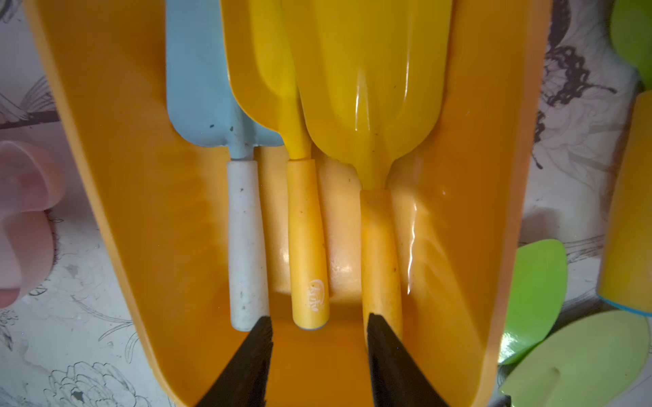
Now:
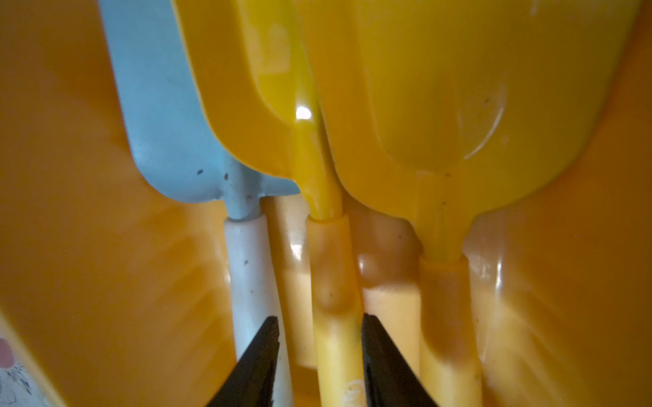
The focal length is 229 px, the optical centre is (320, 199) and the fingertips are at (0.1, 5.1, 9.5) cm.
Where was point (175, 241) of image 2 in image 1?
[190, 177]
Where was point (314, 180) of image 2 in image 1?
[292, 133]
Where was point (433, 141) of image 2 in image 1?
[366, 111]
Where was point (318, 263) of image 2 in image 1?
[293, 190]
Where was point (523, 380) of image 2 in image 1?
[428, 281]
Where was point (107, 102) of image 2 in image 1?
[153, 71]
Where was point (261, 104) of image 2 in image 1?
[261, 78]
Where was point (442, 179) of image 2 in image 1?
[373, 137]
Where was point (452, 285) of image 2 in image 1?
[378, 204]
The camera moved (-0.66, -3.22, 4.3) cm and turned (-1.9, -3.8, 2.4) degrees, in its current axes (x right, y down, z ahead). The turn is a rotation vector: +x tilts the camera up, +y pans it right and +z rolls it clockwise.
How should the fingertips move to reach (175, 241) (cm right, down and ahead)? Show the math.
In image 1: (190, 177)
Lens distortion: small
Without the rotation = (190, 177) rotated by (1.9, 3.8, -2.4) degrees = (208, 175)
Parallax in y = 175 - 241 = -66 px
Pixels from centre = 175 - 199 = -24 px
Depth = (focal length × move down - pixels from centre × move ahead) / parallax = (229 × (-3.22) - (-24) × 4.3) / (-66) = (-737.38 - (-103.2)) / (-66) = -634.18 / (-66) = 9.6 cm
Right of the camera = (x - centre x) × depth / focal length = (175 - 320) × 9.6 / 229 = -6.1 cm
Down from the camera = (y - centre y) × depth / focal length = (241 - 199) × 9.6 / 229 = 1.8 cm
From the fingertips = (right, down, depth) - fingertips = (-6.1, 1.8, 9.6) - (0.1, 5.1, 9.5) = (-6.2, -3.3, 0.1) cm
Between the fingers? no
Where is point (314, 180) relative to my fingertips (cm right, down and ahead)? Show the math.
In image 1: (292, 133)
Lens distortion: small, but non-square pixels can throw off triangulation
Depth by eye ≈ 8.2 cm
Right of the camera = (x - centre x) × depth / focal length = (314 - 320) × 8.2 / 229 = -0.2 cm
Down from the camera = (y - centre y) × depth / focal length = (180 - 199) × 8.2 / 229 = -0.7 cm
From the fingertips = (right, down, depth) - fingertips = (-0.2, -0.7, 8.2) - (0.1, 5.1, 9.5) = (-0.3, -5.8, -1.3) cm
Between the fingers? no
